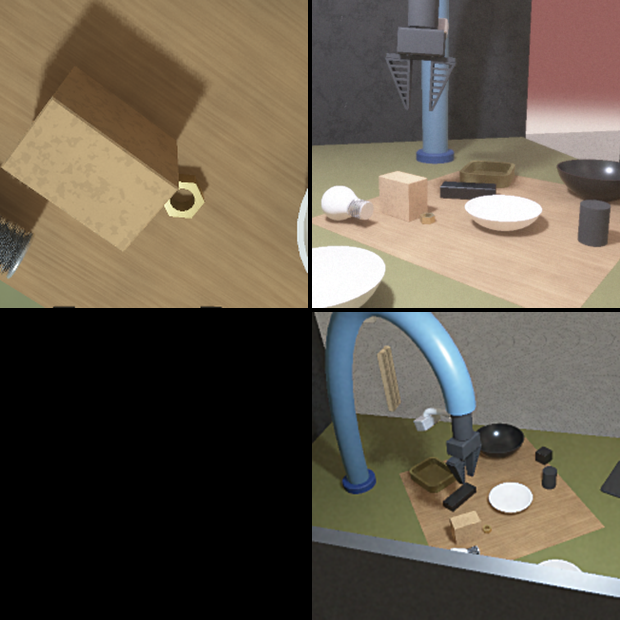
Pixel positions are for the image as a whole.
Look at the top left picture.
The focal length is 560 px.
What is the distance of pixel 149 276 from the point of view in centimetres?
30.9

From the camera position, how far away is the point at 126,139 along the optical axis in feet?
0.758

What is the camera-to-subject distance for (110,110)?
0.247m

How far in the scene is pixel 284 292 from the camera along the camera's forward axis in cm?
31.0

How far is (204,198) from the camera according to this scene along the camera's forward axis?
0.954 feet

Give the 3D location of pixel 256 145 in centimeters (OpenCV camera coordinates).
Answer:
(5.1, -0.4, 27.9)

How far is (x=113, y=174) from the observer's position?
0.738 feet

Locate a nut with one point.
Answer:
(190, 204)

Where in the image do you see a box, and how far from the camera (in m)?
(97,160), 0.223 m

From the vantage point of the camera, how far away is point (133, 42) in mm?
262

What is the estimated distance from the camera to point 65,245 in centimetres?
30.3
